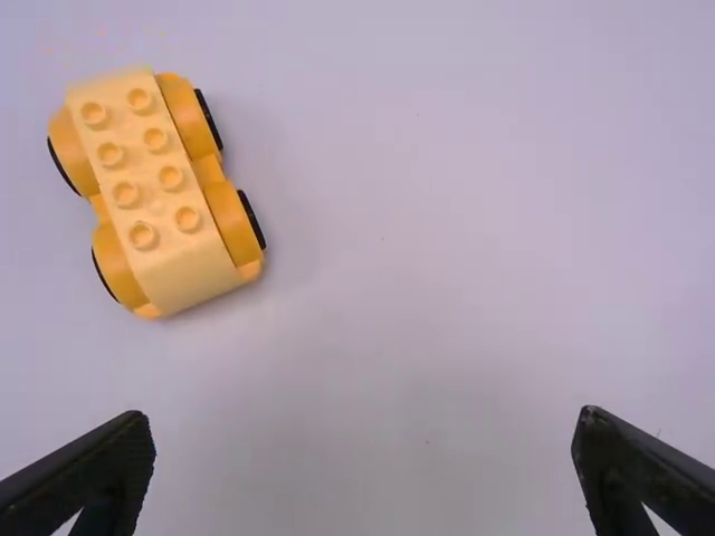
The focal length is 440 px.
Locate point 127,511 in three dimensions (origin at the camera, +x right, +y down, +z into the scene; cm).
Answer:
(-4.6, 4.7, 8.6)

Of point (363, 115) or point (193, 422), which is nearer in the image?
point (193, 422)

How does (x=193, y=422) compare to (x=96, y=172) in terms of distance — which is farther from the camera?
(x=193, y=422)

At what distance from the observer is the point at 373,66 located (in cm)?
22.0

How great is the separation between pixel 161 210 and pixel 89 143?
35 millimetres

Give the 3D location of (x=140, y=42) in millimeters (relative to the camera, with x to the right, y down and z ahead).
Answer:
(-103, -108, 204)

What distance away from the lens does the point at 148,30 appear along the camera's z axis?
8.08 inches

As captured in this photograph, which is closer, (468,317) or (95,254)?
(95,254)

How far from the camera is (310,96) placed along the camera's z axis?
212 millimetres

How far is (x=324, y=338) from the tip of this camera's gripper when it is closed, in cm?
10.0

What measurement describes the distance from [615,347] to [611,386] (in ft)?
0.062

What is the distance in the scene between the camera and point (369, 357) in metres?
0.194

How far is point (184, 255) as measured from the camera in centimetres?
15.5

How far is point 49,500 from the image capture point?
0.066 m

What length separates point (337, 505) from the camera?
0.597 ft

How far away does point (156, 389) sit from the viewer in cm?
17.9

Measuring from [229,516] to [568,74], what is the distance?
27.2 cm

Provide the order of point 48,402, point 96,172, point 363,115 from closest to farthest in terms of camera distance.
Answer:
point 96,172 → point 48,402 → point 363,115

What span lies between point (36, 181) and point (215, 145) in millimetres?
81

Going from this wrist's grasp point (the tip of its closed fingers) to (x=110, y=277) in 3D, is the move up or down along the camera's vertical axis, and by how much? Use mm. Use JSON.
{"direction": "up", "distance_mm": 33}

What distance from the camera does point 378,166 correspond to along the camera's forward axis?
21.1 cm

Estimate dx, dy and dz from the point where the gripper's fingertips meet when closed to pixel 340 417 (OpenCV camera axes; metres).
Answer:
(-0.009, 0.027, 0.093)

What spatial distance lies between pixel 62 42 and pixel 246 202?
124 millimetres

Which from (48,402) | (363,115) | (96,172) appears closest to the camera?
(96,172)

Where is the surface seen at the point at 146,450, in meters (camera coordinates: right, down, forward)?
(-0.046, 0.038, 0.094)

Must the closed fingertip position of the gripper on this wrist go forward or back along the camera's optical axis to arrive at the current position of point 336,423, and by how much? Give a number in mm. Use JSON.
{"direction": "forward", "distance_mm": 93}
